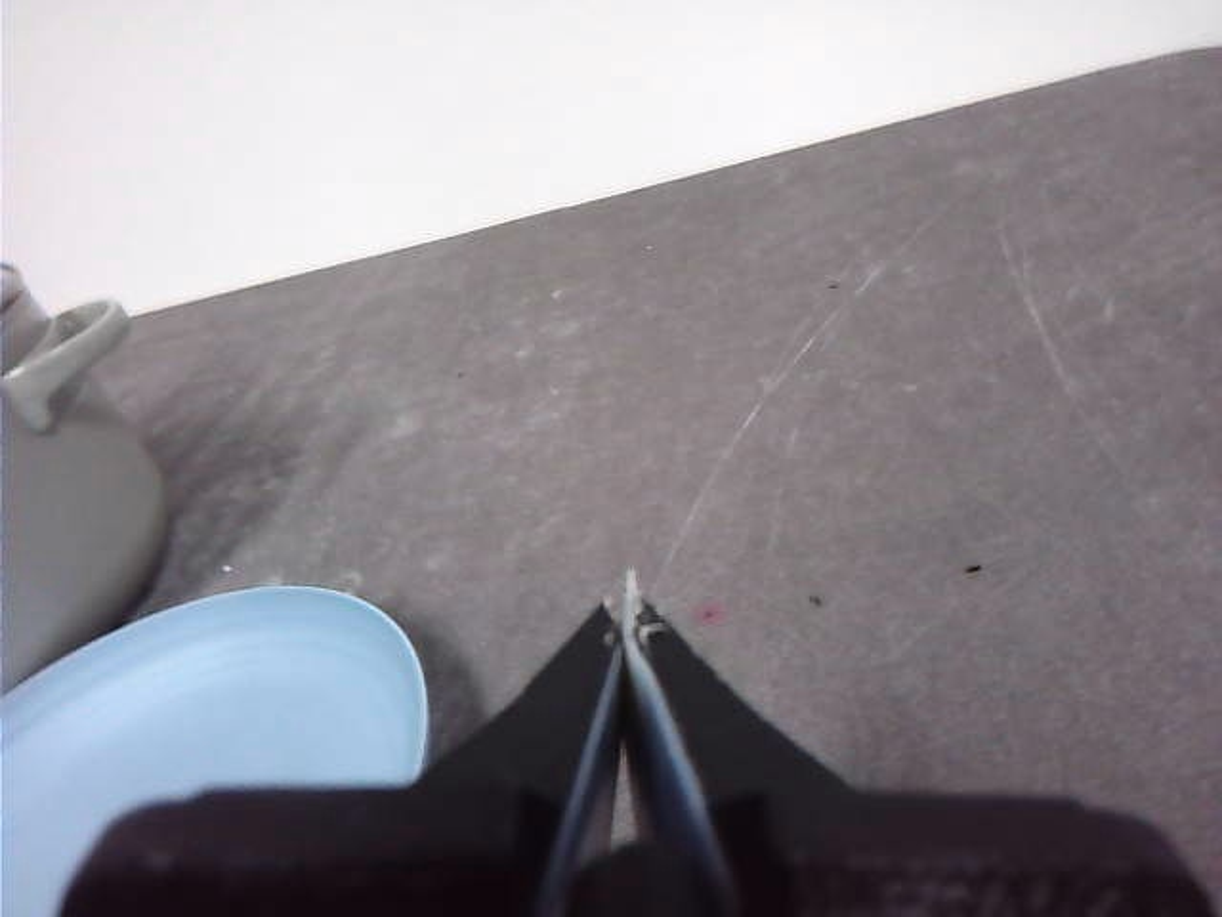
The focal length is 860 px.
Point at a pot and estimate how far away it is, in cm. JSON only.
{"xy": [83, 482], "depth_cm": 35.4}
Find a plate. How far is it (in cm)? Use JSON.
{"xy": [277, 686], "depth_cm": 32.0}
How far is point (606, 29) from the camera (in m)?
0.673
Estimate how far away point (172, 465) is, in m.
0.516
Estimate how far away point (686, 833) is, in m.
0.083
